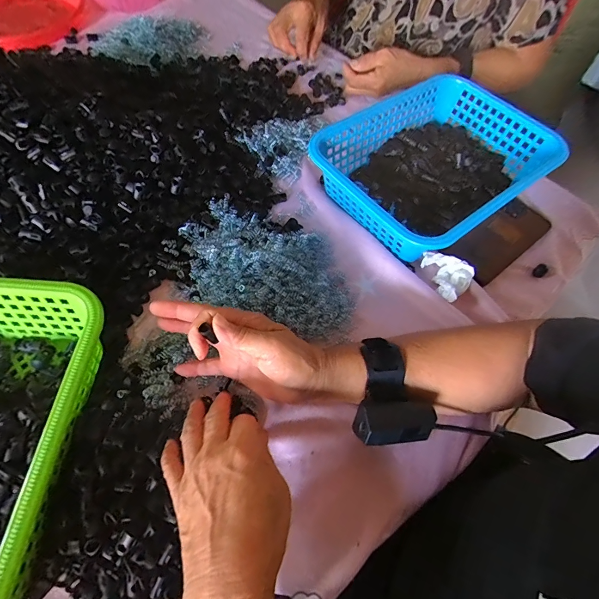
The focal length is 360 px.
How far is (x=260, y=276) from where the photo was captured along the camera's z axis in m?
0.401

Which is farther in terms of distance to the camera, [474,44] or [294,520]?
[474,44]

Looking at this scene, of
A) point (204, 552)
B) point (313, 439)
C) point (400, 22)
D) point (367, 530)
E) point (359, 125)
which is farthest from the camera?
point (400, 22)

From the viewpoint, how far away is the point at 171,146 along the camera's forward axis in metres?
0.437

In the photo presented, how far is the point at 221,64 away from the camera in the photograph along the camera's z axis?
2.070 feet

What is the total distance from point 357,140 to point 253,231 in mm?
198

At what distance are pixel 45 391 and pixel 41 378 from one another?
33mm

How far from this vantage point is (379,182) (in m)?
0.504

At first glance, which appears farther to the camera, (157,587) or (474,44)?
(474,44)

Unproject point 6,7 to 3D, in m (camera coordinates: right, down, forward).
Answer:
(-0.569, -0.567, 0.690)

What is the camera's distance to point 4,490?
10.46 inches

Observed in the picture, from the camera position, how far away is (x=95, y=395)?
340 millimetres

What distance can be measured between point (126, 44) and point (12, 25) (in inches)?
10.48

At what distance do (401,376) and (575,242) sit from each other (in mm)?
367

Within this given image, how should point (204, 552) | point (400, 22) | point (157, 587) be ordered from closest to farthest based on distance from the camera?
point (204, 552), point (157, 587), point (400, 22)

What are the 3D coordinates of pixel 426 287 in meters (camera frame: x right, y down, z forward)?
(0.151, -0.014, 0.424)

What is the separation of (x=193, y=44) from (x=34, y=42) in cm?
28.6

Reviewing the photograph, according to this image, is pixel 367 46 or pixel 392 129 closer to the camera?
pixel 392 129

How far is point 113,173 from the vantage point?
1.334ft

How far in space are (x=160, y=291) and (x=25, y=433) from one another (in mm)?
186

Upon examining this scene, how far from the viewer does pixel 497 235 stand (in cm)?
48.3

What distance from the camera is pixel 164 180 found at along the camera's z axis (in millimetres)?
427

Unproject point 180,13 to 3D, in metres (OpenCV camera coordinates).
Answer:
(-0.247, -0.592, 0.736)
